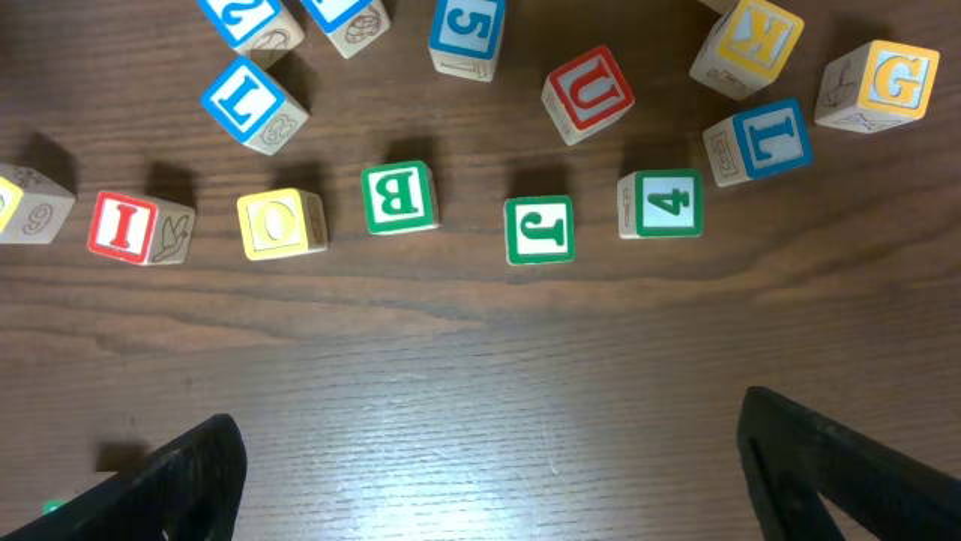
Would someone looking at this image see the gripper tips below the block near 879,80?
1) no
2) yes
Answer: 2) yes
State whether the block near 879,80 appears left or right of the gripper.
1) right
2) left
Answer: 1) right
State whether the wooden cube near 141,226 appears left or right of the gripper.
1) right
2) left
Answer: 2) left
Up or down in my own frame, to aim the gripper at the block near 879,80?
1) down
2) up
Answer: 2) up
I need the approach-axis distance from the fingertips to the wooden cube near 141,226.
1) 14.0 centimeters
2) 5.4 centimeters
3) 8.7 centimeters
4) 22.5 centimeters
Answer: 1) 14.0 centimeters
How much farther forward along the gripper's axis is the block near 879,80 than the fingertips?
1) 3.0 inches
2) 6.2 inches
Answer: 2) 6.2 inches
